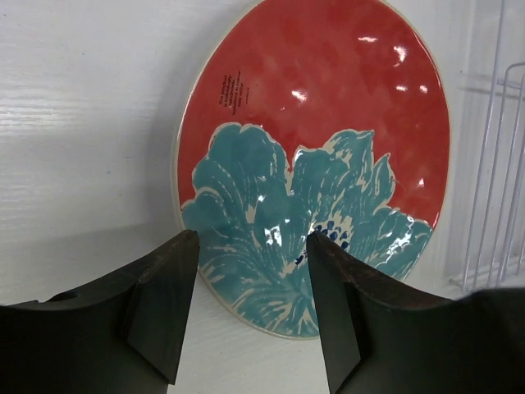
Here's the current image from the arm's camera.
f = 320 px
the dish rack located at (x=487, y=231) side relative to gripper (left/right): right
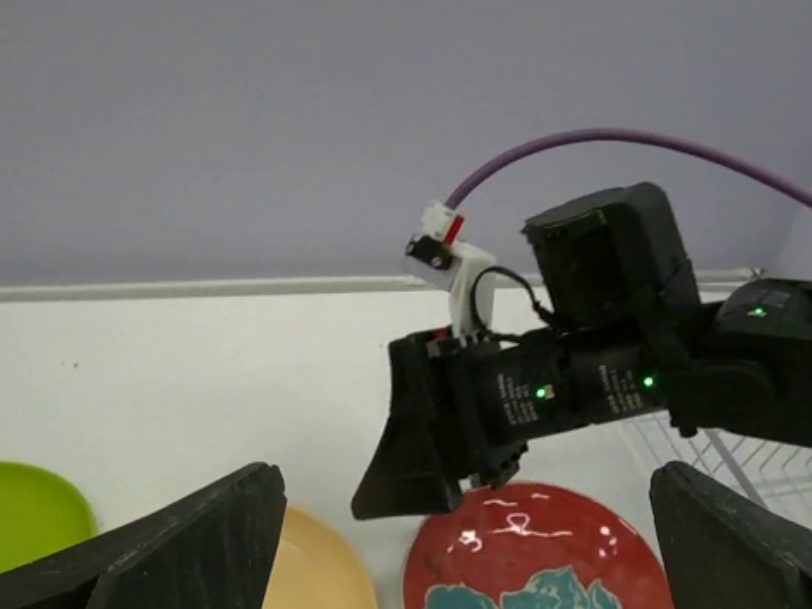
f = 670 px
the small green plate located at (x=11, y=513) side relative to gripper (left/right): left
